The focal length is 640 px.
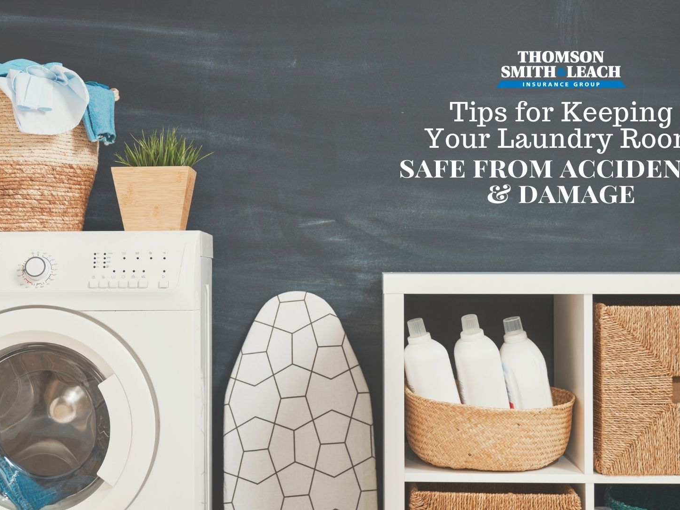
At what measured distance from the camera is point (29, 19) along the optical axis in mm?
1844

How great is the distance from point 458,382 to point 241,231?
28.8 inches

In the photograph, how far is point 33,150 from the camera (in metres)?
1.47

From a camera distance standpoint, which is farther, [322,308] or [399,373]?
[322,308]

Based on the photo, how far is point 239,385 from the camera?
5.81 feet

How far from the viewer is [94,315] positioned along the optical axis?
1.44 m

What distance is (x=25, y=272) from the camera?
1427 millimetres

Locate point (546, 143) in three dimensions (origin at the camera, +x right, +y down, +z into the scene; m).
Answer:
(0.58, -0.31, 1.82)

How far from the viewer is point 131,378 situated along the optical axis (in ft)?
4.68

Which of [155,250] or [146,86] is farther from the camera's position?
[146,86]

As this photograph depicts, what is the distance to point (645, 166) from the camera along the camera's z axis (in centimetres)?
181

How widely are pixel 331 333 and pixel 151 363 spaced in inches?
20.6

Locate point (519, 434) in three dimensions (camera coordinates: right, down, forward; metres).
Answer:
(0.39, 0.39, 1.41)

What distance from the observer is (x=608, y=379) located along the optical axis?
56.5 inches

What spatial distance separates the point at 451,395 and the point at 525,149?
2.51 ft

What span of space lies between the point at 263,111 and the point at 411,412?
0.93 meters

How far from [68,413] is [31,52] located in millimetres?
1044

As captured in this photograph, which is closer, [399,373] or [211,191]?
[399,373]

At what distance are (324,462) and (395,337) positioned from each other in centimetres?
52

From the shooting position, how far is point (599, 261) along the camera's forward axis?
180cm

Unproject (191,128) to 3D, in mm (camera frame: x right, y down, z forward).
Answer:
(-423, -361, 1834)
